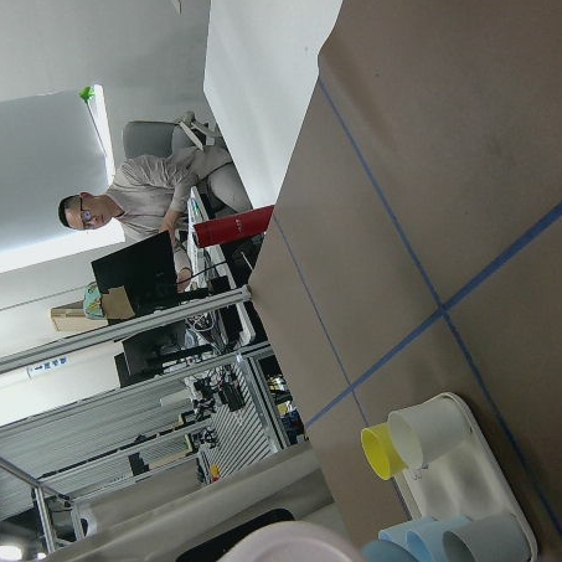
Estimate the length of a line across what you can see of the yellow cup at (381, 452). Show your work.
Real span ≈ 7.2 cm
Edge pixels: (370, 427), (392, 475)
Span in the image = sqrt((392 - 370)^2 + (475 - 427)^2) = 53 px
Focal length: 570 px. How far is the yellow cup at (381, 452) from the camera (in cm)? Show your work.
Depth = focal length * real span / span in the image = 570 * 7.2 / 53 = 77.4 cm
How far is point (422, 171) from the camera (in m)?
0.690
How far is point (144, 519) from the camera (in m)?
1.829
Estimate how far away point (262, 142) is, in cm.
146.3
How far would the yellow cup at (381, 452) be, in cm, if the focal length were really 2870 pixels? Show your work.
Depth = focal length * real span / span in the image = 2870 * 7.2 / 53 = 389.9 cm
